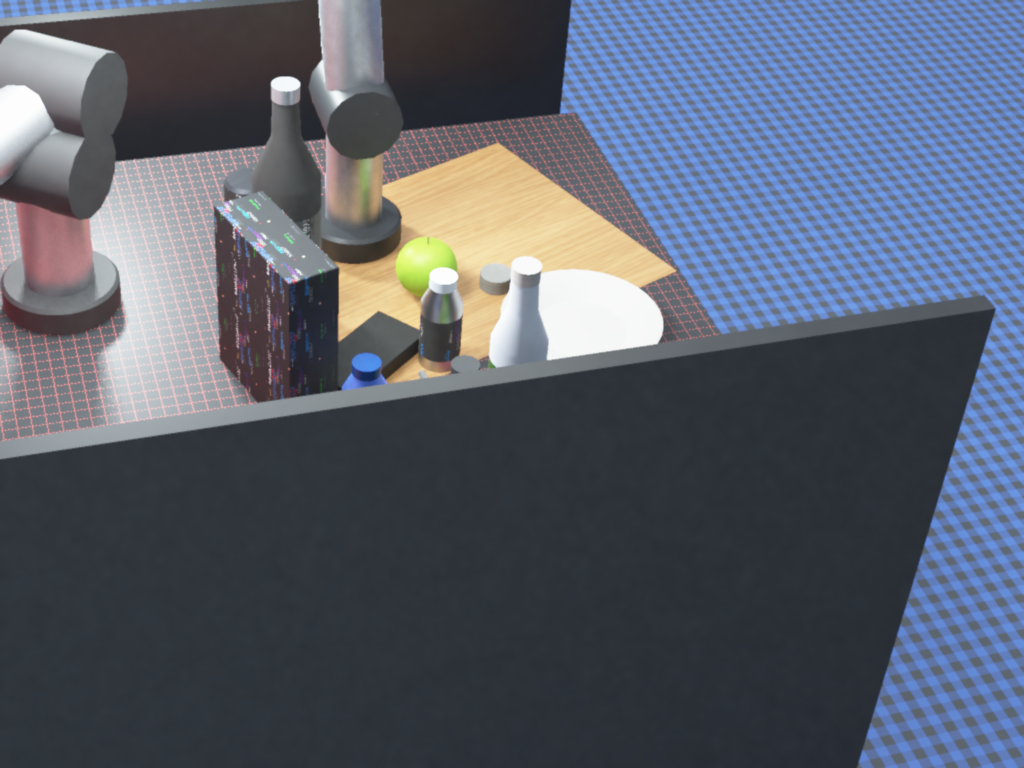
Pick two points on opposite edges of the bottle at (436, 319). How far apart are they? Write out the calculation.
Real size ~ 4.5 cm
Endpoints: (420, 319), (461, 321)
Size in the image = sqrt((461 - 420)**2 + (321 - 319)**2) = 41 px
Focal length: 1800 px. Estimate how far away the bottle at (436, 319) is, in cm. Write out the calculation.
Distance = focal length * real size / size in the image = 1800 * 4.5 / 41 = 197.6 cm
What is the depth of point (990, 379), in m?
3.076
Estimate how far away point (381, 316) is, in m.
2.049
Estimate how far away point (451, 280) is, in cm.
195.0
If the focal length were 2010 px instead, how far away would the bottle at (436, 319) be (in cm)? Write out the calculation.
Distance = focal length * real size / size in the image = 2010 * 4.5 / 41 = 220.6 cm
